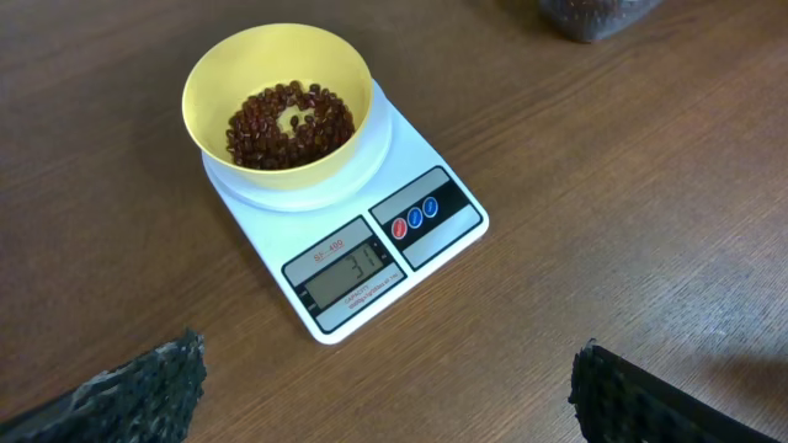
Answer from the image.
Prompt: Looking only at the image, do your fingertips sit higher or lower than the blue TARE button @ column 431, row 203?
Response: lower

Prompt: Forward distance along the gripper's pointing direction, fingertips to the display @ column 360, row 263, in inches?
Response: 6.6in

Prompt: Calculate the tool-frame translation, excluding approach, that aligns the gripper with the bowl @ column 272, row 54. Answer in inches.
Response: left 3.5in / up 2.1in

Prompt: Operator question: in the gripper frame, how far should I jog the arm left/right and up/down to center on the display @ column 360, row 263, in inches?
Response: left 0.9in / down 3.0in

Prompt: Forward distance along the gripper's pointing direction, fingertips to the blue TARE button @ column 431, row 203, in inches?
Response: 8.0in

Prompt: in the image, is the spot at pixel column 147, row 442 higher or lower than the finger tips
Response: lower

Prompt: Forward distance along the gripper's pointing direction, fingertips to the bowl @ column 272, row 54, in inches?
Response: 9.5in

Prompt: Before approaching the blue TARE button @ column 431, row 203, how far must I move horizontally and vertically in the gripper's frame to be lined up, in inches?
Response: right 1.1in / down 1.8in

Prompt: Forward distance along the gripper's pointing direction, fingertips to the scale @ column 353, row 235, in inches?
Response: 7.1in

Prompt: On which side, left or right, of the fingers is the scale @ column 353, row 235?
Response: left

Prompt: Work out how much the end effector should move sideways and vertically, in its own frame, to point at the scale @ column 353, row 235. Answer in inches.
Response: left 1.1in / down 2.4in

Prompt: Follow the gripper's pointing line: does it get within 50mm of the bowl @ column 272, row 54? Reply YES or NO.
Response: NO

